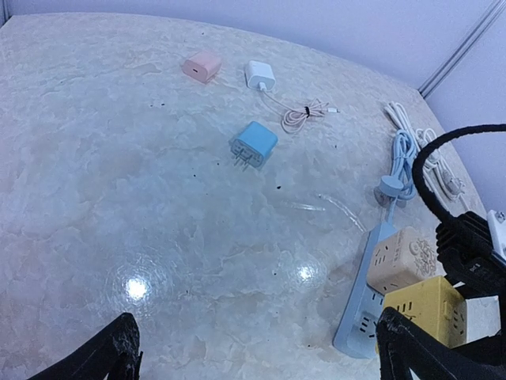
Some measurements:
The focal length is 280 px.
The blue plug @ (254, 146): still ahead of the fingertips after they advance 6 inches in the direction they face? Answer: yep
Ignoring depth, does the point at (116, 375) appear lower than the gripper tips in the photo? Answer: Yep.
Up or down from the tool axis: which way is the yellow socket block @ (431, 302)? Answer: It's down.
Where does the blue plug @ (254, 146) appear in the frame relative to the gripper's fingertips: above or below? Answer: In the frame, the blue plug @ (254, 146) is above the gripper's fingertips.
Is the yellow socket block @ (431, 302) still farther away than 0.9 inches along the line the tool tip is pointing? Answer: yep
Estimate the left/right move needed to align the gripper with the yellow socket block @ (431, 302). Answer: That's 5.2 inches right.
